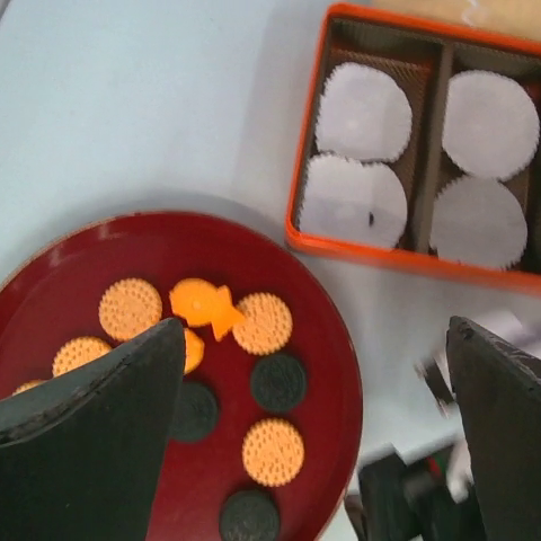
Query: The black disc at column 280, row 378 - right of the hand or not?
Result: no
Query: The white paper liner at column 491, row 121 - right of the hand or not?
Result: yes
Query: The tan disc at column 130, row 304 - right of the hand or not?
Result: no
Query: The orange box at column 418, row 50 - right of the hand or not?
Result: yes
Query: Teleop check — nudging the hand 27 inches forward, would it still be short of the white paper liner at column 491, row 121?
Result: no
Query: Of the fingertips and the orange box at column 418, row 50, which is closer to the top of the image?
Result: The orange box at column 418, row 50 is nearer the top of the image than the fingertips.
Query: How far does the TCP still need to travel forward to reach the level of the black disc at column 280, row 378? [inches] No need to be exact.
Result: 4 inches from the fingertips.
